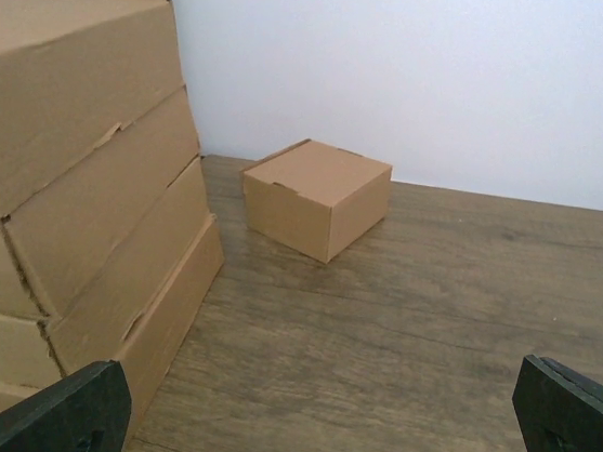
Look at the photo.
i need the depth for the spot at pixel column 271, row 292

Approximately 14.1 in.

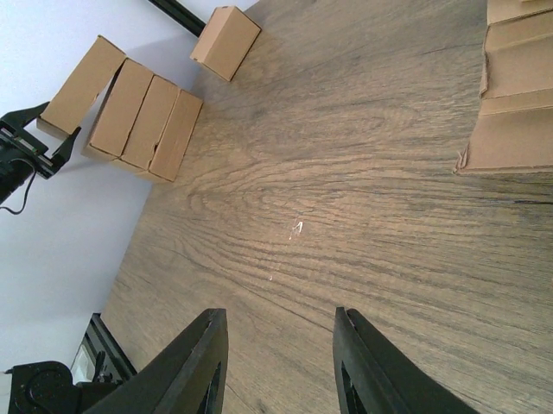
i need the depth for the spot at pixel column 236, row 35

Approximately 23.3 in.

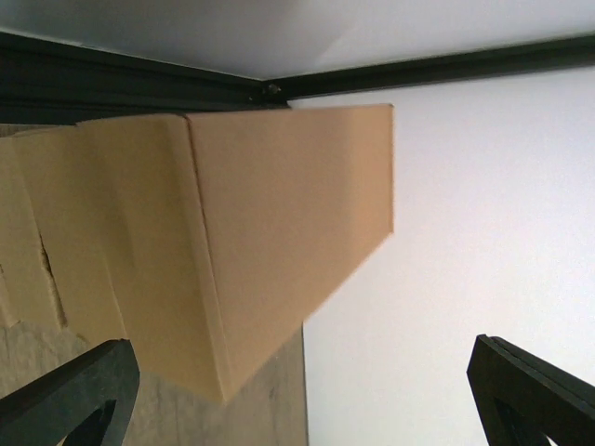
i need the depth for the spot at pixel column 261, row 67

Approximately 17.8 in.

